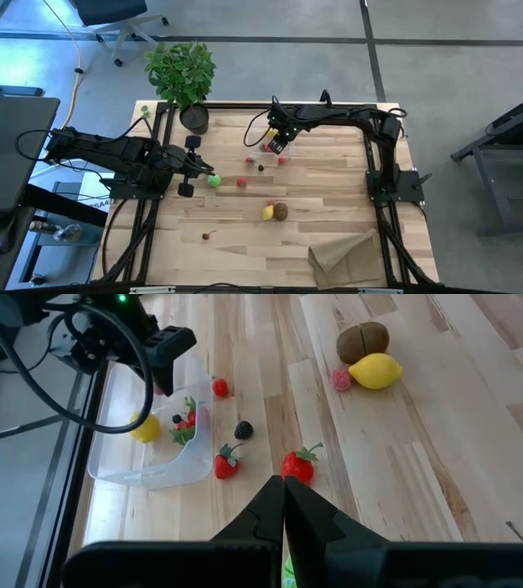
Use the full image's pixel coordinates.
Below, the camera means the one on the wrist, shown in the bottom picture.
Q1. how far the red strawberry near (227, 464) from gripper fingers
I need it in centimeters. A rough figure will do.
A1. 23 centimetres

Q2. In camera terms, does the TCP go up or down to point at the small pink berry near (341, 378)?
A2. Up

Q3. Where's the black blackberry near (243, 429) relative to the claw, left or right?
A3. Left

